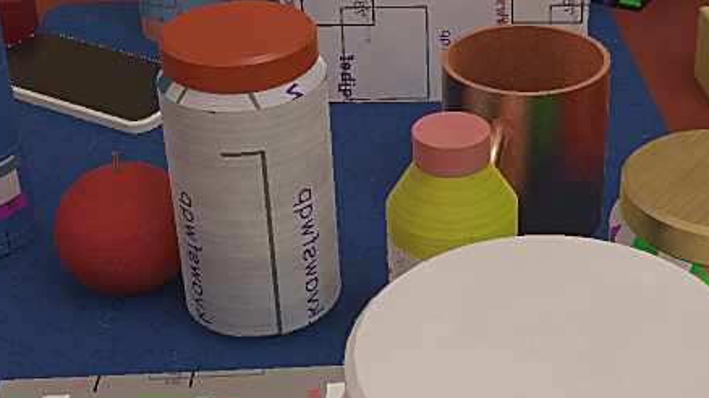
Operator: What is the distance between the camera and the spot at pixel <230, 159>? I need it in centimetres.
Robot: about 50 centimetres
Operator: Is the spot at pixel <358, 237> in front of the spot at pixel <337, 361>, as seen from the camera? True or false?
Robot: false
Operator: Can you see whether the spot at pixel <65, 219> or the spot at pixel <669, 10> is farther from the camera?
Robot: the spot at pixel <669, 10>
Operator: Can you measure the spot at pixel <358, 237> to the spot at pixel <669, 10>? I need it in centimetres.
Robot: about 34 centimetres
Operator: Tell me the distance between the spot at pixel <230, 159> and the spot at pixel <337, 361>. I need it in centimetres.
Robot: about 10 centimetres
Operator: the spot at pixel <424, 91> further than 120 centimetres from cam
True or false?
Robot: false
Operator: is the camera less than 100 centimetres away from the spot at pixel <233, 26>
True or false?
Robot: true
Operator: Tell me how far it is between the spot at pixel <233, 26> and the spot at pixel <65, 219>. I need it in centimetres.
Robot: about 12 centimetres
